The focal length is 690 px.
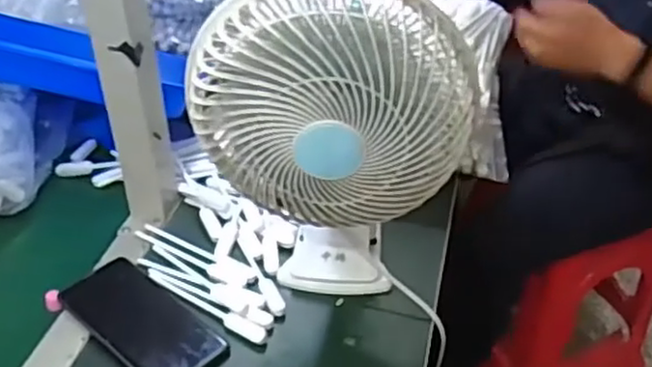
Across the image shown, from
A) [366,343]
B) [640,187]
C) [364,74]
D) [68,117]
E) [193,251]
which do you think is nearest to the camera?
[364,74]

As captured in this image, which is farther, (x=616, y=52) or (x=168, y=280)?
(x=616, y=52)

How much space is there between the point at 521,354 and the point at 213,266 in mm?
757

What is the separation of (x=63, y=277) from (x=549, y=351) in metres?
0.88

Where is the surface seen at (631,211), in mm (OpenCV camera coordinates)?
(496, 45, 1112)

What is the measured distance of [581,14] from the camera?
0.87 m

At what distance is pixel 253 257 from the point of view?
27.31 inches

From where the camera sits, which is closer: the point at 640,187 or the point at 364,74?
the point at 364,74

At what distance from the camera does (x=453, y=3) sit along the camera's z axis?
785mm

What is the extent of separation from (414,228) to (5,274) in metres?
0.43

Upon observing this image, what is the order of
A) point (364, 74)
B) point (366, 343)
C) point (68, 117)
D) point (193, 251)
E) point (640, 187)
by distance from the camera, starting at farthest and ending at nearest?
point (640, 187) > point (68, 117) > point (193, 251) > point (366, 343) > point (364, 74)

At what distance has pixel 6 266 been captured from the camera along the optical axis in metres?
0.72

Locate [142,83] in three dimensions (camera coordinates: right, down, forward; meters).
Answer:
(-0.171, -0.093, 0.651)

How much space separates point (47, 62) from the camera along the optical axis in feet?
2.82

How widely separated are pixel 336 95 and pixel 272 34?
5.8 centimetres

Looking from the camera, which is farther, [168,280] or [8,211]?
[8,211]

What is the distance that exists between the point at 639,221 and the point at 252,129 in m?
0.87

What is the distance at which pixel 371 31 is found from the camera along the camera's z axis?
449 mm

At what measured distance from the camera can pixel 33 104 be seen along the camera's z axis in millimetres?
844

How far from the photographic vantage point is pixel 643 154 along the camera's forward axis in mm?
1061

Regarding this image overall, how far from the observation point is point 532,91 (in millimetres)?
1157

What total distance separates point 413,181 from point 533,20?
479 millimetres

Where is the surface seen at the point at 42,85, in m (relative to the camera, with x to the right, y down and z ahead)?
(-0.344, -0.119, 0.847)
